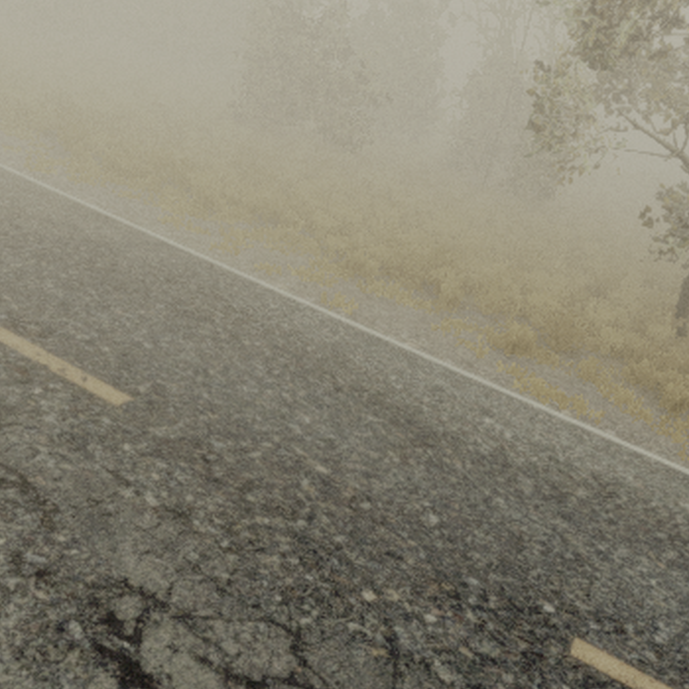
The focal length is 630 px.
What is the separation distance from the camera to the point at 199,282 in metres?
8.69

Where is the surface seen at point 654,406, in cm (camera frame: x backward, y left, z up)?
(-874, -459, -92)

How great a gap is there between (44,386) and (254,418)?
1741 millimetres

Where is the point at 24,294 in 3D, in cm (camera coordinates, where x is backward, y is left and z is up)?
(-722, 330, 54)

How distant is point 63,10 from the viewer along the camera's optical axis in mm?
27456

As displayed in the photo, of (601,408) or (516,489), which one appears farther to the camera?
(601,408)

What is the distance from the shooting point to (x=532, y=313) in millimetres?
10729

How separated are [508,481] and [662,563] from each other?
150cm

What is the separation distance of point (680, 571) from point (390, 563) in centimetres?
262

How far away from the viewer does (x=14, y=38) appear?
86.0 feet

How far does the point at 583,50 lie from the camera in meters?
8.02

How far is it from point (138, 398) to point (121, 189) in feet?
24.5

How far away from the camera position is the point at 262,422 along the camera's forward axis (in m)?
5.92

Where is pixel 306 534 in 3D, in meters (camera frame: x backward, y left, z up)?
(-4.72, 0.25, -1.39)

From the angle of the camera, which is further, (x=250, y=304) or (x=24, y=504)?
(x=250, y=304)

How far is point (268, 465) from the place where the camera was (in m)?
5.36

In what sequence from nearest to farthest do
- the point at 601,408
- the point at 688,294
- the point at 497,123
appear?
1. the point at 601,408
2. the point at 688,294
3. the point at 497,123

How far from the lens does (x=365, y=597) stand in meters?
4.29

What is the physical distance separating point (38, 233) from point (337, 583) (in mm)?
6750

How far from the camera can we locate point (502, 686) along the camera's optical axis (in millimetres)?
3832

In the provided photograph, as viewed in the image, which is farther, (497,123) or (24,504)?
(497,123)

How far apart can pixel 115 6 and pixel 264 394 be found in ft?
97.2

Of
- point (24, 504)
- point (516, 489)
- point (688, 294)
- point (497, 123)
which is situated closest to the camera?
point (24, 504)
